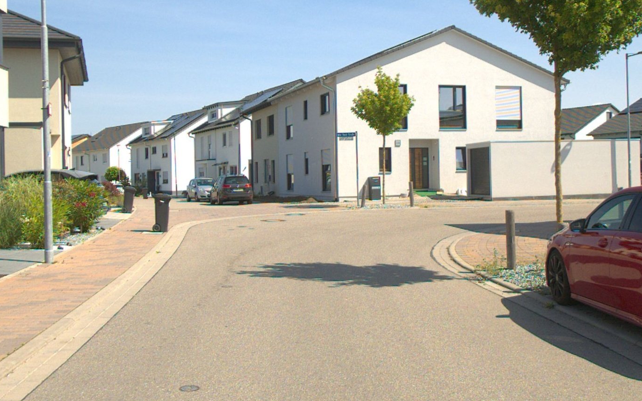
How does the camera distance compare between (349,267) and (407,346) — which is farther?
(349,267)

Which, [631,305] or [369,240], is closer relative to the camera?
[631,305]

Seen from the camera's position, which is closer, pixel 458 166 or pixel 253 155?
pixel 458 166

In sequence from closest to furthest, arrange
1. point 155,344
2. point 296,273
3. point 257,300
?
point 155,344, point 257,300, point 296,273

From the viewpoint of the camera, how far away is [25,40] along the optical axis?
26.2 meters

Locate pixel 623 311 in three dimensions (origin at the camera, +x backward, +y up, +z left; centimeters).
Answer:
(-749, -104, -297)

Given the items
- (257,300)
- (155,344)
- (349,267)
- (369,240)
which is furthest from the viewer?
(369,240)

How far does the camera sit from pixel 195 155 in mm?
74424

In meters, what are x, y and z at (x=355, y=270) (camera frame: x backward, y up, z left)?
(-12.53, -1.10, -0.56)

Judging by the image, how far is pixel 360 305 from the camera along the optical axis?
29.8ft

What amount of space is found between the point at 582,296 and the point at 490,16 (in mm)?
4736

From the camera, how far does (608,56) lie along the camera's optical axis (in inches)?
431

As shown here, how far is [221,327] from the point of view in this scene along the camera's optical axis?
7708mm

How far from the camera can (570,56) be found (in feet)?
35.3

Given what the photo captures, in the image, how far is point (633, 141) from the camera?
35.8 m

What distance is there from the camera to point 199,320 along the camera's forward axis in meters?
8.00

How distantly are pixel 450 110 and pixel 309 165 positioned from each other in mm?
8263

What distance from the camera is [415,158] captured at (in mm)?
40006

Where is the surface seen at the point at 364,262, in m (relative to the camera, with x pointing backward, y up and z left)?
(-13.58, -1.06, -0.78)

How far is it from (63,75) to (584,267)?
23.8 meters

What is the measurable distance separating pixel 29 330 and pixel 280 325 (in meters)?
2.46

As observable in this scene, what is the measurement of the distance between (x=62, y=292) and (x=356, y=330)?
4.18 m

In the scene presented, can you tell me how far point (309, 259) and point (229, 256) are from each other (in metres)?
1.59
